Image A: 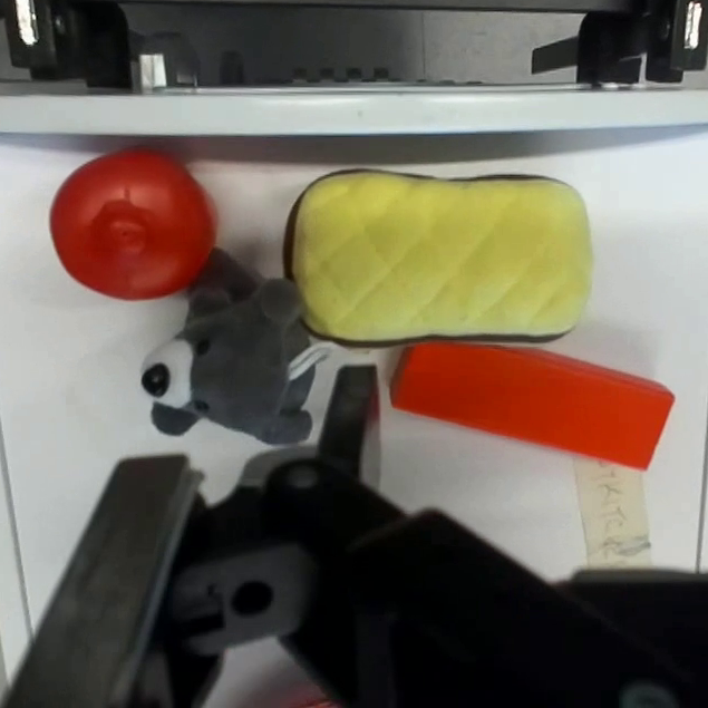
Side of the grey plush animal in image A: left.
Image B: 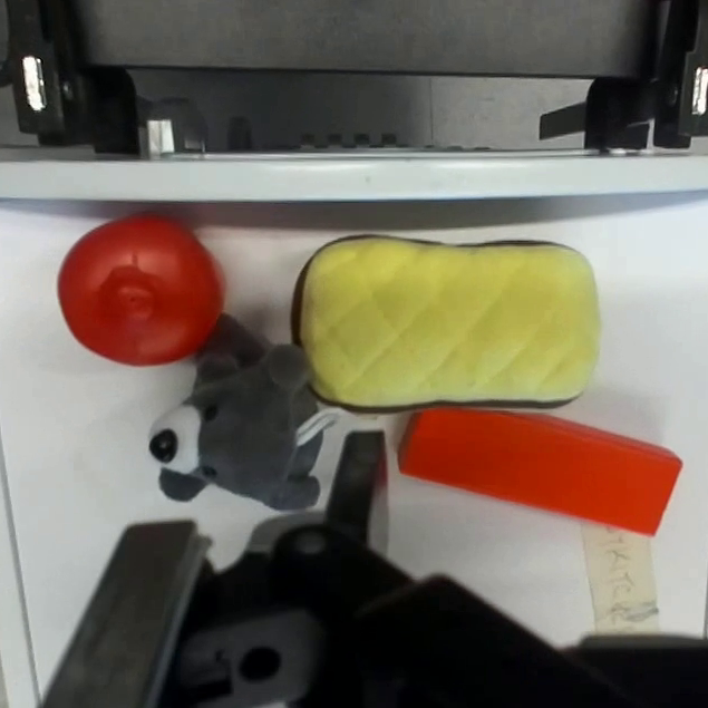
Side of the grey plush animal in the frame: left.
